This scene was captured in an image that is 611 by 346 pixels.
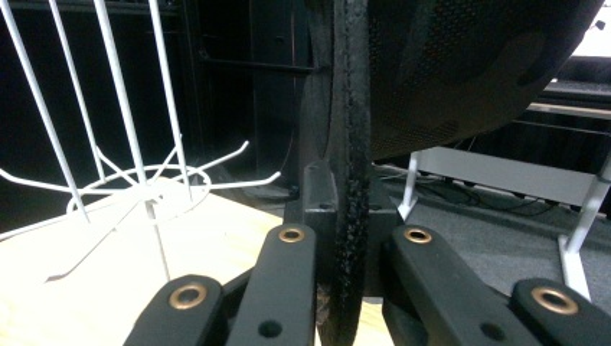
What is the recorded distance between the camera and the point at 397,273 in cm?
7.1

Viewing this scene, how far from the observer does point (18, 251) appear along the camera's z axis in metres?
0.484

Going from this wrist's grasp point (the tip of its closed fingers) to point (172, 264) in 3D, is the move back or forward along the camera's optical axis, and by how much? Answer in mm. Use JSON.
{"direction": "forward", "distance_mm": 352}

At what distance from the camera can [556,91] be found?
0.888 metres

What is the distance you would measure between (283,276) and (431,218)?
175.1 centimetres

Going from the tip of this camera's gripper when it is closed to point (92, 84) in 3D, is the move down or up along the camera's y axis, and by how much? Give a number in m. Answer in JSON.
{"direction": "up", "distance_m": 0.293}

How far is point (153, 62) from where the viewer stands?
126.9 centimetres

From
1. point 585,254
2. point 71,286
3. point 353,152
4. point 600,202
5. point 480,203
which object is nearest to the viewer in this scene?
point 353,152

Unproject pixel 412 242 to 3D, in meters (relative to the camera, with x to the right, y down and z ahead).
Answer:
(0.025, 0.016, 0.071)

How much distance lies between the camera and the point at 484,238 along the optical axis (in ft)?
4.926

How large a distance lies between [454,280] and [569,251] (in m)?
1.733

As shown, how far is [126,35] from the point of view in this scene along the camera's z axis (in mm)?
1138

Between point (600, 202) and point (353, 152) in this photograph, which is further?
point (600, 202)

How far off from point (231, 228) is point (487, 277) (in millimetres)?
1174

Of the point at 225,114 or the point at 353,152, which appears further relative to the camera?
the point at 225,114

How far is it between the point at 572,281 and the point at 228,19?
6.016 ft

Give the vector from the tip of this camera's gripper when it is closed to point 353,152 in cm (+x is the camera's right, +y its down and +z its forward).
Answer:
(0.1, -1.1, -4.6)

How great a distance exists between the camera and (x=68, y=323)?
0.370m

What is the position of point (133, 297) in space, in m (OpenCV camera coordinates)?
(-0.225, 0.164, 0.407)

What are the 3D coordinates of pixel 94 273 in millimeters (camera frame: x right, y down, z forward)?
(-302, 144, 445)

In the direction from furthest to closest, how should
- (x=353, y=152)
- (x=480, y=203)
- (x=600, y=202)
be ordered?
(x=480, y=203) > (x=600, y=202) > (x=353, y=152)

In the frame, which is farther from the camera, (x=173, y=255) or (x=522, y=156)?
(x=522, y=156)

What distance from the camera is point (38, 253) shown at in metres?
0.483

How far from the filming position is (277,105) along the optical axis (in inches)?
63.72

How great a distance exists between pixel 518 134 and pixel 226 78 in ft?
4.649

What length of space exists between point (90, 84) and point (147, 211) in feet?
3.238

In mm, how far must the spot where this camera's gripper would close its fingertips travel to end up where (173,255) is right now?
443
